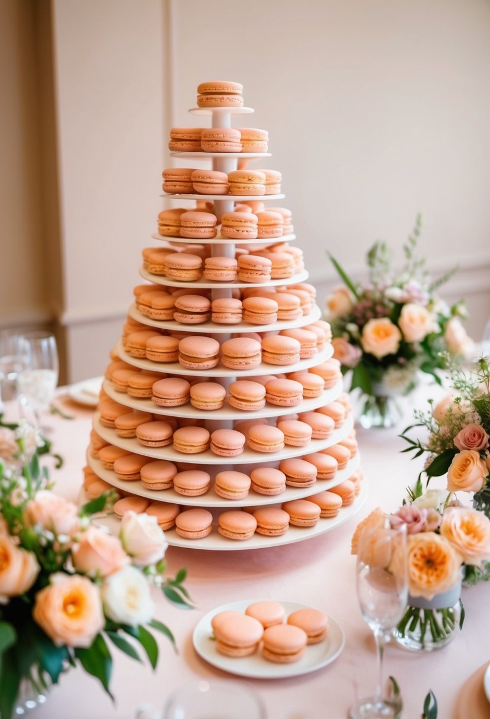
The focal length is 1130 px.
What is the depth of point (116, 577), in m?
1.037
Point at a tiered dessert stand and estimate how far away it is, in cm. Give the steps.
Position in the image: (224, 380)
Endpoints: (206, 110), (239, 546)
Apparent span = sqrt((239 - 206)^2 + (546 - 110)^2) = 437 px
Physical span ≈ 51.6 cm
Depth = focal length * physical span / apparent span = 1130 * 51.6 / 437 = 133.4 cm
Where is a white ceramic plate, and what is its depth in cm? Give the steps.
Position in the image: (257, 659)
Endpoints: (192, 642), (339, 652)
Apparent span = sqrt((339 - 192)^2 + (652 - 642)^2) = 147 px
Physical span ≈ 15.0 cm
Depth = focal length * physical span / apparent span = 1130 * 15.0 / 147 = 115.3 cm
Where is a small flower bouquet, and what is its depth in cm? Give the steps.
Position in the image: (392, 327)
Endpoints: (376, 425), (418, 218)
Apparent span = sqrt((418 - 376)^2 + (425 - 218)^2) = 211 px
Physical span ≈ 32.5 cm
Depth = focal length * physical span / apparent span = 1130 * 32.5 / 211 = 174.1 cm
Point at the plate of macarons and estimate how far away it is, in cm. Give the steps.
Position in the image: (267, 638)
Endpoints: (192, 637), (343, 640)
Apparent span = sqrt((343 - 192)^2 + (640 - 637)^2) = 151 px
Physical span ≈ 15.5 cm
Depth = focal length * physical span / apparent span = 1130 * 15.5 / 151 = 116.0 cm
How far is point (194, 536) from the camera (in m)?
1.303
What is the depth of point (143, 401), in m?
1.362
